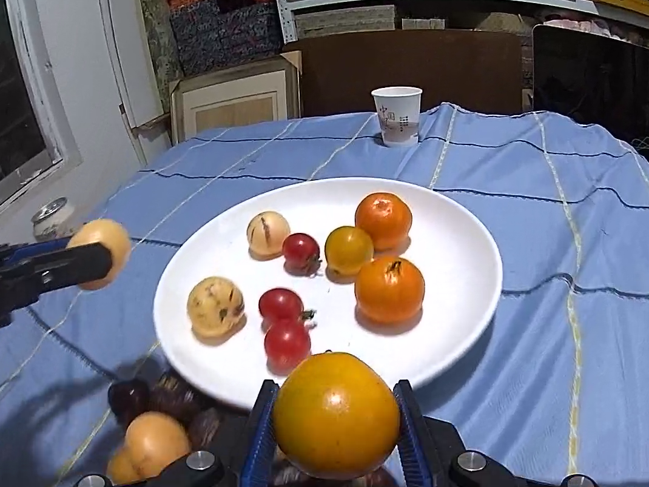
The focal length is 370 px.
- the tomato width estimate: 4 centimeters
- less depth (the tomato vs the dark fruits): the tomato
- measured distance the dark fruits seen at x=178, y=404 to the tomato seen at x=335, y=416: 15 centimeters
